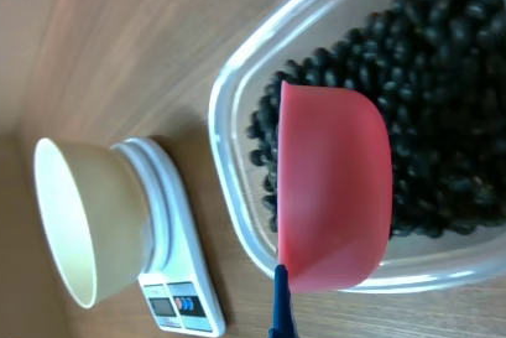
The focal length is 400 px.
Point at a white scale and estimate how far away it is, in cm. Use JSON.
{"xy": [176, 282], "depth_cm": 41.6}
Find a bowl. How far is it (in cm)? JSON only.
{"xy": [426, 264], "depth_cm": 14.3}
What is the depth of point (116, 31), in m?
0.441
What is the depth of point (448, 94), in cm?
15.2
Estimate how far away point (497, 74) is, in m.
0.133
